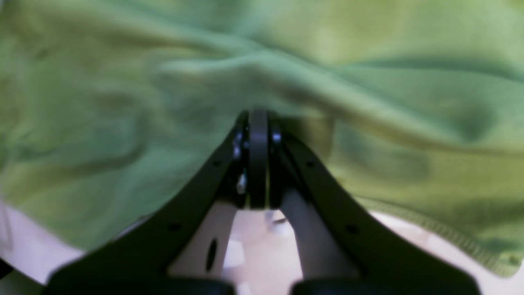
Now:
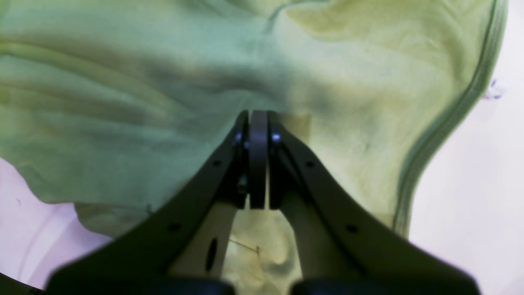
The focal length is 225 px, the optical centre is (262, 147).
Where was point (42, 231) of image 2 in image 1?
hidden
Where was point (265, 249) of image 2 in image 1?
out of view
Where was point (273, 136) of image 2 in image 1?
on the gripper
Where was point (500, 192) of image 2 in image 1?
out of view
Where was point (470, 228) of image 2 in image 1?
out of view
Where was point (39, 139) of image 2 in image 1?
hidden
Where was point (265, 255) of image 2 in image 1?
out of view
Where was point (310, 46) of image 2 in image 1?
out of view
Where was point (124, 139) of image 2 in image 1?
hidden
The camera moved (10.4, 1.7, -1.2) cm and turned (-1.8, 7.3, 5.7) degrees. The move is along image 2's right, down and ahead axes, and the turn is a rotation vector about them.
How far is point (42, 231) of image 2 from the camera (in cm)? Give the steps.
Match in image 1: hidden, so can't triangulate
Estimated depth ≈ 18.1 cm
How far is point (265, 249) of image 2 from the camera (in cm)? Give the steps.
Match in image 1: out of view, so can't triangulate
Estimated depth ≈ 15.5 cm
